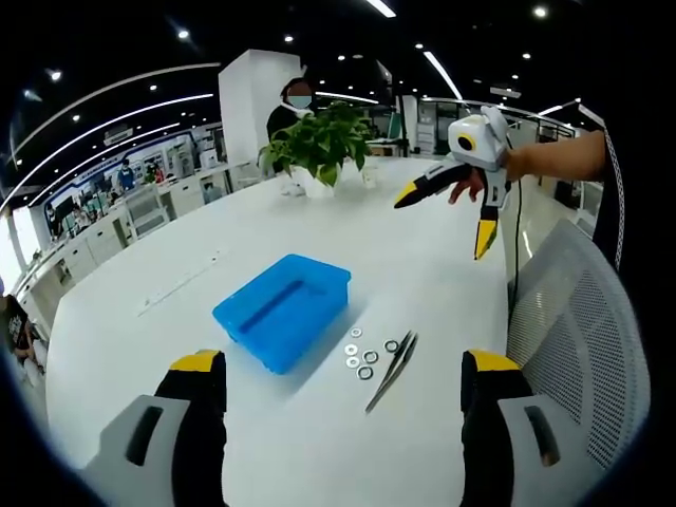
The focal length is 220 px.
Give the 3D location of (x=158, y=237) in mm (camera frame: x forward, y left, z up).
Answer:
(654, 717, 69)

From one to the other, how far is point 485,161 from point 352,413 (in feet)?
1.097

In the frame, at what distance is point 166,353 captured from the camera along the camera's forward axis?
0.238 meters

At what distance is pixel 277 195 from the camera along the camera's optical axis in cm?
88.5

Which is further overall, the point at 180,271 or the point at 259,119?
the point at 259,119

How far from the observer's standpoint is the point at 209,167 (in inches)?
111.47

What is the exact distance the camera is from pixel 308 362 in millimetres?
245

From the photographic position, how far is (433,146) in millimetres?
5568

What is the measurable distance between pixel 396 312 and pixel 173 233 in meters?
0.804

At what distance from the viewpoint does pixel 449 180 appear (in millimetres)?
288

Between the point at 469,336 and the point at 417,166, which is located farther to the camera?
the point at 417,166

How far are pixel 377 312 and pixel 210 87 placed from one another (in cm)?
554.5

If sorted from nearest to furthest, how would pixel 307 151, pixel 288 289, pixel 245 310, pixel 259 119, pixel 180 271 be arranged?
pixel 245 310
pixel 288 289
pixel 180 271
pixel 307 151
pixel 259 119

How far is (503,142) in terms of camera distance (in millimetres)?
205

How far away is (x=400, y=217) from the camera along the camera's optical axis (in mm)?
597

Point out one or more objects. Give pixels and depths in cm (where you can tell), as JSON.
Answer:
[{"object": "mesh chair", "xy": [576, 338]}, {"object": "potted plant", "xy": [322, 143], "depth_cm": 58.2}, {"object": "empty blue container", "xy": [284, 307], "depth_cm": 32.5}]

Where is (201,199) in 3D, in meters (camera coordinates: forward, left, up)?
(2.158, 1.635, 0.646)

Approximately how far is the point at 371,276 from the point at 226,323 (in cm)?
24.6
